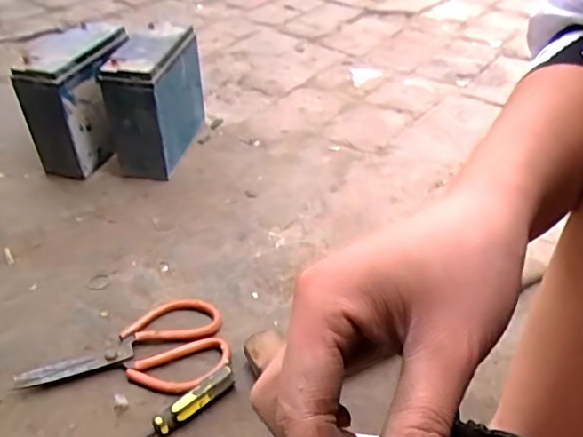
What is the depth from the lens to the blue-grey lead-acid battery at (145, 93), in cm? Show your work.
Opposite edges: (151, 30), (151, 179)
True size across the line of sight ~ 22.2 cm
Size in the image = 179 - 30 = 149 px
Focal length ~ 540 px
Distance from the camera = focal length * true size / size in the image = 540 * 22.2 / 149 = 80.5 cm
